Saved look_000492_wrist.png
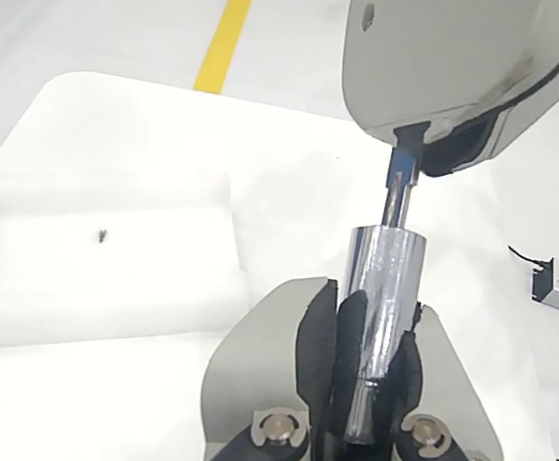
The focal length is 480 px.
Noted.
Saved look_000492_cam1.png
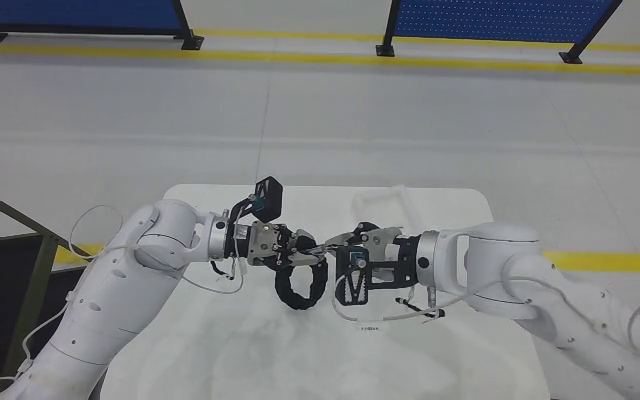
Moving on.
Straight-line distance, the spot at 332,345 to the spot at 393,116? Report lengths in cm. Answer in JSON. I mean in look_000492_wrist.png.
{"estimate_cm": 5.0}
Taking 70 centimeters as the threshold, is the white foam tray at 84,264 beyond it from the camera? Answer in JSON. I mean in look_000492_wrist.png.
{"estimate": false}
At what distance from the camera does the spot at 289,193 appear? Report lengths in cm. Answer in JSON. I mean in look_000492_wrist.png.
{"estimate_cm": 57.8}
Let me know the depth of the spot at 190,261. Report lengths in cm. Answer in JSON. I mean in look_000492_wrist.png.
{"estimate_cm": 47.4}
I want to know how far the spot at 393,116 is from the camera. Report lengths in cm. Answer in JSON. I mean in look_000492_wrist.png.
{"estimate_cm": 10.0}
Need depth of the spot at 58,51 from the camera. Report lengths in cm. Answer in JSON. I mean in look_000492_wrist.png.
{"estimate_cm": 191.2}
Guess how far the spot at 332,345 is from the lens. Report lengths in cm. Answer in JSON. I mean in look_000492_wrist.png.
{"estimate_cm": 10.3}
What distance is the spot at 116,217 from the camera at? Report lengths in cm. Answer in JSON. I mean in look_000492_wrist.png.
{"estimate_cm": 50.2}
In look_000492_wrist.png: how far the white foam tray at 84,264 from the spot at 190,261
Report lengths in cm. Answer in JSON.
{"estimate_cm": 9.5}
